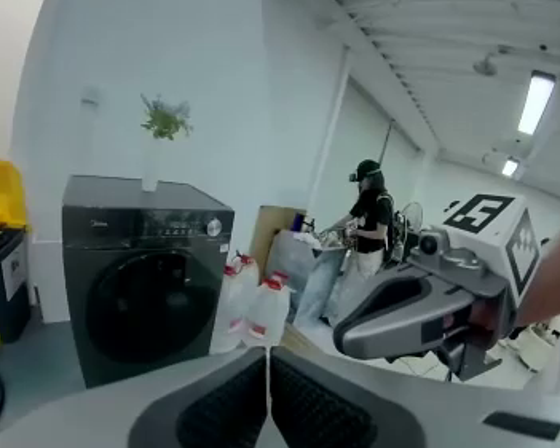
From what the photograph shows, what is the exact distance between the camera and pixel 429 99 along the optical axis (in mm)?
2992

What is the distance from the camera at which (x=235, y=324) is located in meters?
1.20

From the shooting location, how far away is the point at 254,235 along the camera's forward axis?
206.4 cm

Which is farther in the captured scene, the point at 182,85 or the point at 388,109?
the point at 388,109

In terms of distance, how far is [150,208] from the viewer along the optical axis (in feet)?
2.23

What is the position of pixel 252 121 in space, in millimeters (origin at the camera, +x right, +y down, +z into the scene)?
(-193, -750, 1687)

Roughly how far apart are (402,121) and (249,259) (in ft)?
12.34

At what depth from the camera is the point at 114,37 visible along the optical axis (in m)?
0.91

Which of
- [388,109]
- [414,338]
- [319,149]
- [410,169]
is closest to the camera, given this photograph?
[414,338]

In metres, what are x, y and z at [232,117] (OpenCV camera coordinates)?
(-0.321, -0.735, 1.557)

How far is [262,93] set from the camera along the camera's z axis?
1657mm

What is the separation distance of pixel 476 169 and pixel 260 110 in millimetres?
4996

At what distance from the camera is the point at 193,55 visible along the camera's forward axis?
48.62 inches

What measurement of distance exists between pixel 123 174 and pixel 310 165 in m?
1.65

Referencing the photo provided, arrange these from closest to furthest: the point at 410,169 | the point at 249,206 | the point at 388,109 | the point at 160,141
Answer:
the point at 160,141 < the point at 249,206 < the point at 388,109 < the point at 410,169

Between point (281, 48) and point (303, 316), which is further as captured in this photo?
point (303, 316)

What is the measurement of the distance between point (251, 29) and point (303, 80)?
25.11 inches

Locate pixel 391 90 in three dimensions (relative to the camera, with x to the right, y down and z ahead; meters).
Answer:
(1.530, -1.834, 2.928)

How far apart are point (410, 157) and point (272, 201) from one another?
4.05 metres

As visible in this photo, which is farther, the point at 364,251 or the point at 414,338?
the point at 364,251

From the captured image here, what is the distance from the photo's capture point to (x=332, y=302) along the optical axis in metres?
2.35

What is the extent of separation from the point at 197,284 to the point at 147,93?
1079mm

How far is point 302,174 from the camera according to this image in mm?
2263
